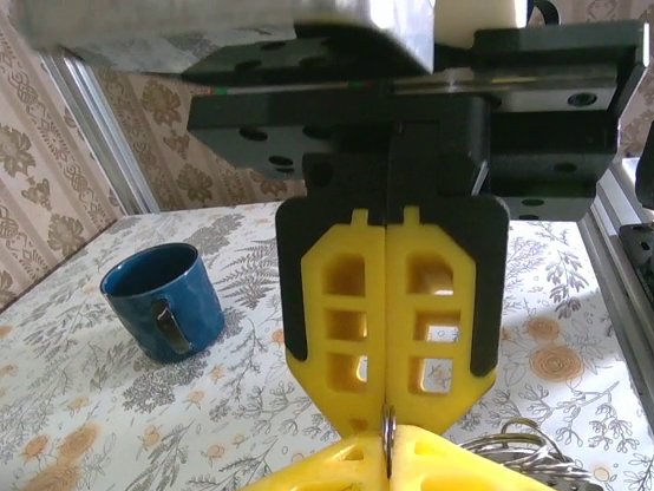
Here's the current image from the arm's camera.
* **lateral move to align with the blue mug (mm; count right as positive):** -189
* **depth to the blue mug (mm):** 387
